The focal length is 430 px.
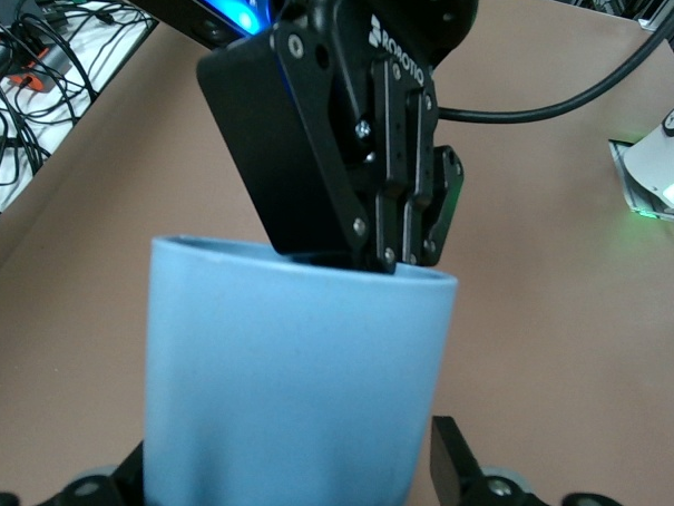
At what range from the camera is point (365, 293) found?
0.096 meters

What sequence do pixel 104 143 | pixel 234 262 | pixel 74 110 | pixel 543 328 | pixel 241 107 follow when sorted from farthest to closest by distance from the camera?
pixel 74 110 > pixel 104 143 > pixel 543 328 > pixel 241 107 > pixel 234 262

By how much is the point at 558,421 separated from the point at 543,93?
722 millimetres

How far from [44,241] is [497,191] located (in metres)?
0.683

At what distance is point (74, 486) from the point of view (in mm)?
103

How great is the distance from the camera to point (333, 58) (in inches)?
5.15

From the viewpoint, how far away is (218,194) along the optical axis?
2.106 ft

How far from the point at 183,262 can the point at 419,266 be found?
8.3cm

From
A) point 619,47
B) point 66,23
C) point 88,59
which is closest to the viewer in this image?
point 88,59

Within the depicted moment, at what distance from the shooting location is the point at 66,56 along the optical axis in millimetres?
783

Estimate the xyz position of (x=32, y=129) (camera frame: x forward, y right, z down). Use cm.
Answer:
(68.2, -48.1, -19.4)

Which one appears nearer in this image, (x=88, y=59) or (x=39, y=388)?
(x=39, y=388)

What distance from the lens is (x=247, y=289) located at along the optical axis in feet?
0.296

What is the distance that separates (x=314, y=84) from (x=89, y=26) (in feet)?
3.122

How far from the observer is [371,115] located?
143 millimetres

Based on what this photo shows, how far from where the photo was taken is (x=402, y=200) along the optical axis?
153 mm

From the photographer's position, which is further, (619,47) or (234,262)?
(619,47)

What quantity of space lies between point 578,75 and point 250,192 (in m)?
1.130

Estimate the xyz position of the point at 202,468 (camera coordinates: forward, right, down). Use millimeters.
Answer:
(98, -31, 50)

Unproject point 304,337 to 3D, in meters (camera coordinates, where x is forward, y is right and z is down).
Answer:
(0.094, -0.007, 0.018)

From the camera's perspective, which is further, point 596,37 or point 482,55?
point 596,37

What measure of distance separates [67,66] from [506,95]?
0.849 meters

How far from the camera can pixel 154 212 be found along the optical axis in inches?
23.86
